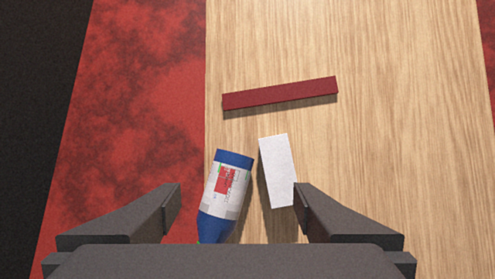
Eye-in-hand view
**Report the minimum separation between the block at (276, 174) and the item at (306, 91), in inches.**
Around 2in

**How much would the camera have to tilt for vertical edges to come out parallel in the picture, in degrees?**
Around 80°

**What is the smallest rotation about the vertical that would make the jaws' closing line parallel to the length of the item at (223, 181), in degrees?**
Around 74°

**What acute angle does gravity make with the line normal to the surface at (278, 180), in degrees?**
Around 0°

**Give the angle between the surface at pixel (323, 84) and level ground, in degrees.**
Around 0°

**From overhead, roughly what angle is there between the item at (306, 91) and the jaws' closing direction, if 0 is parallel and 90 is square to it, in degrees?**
Around 7°

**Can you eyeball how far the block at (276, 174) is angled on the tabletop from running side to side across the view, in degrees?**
Around 79°

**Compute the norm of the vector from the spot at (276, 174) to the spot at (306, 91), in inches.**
Around 4in

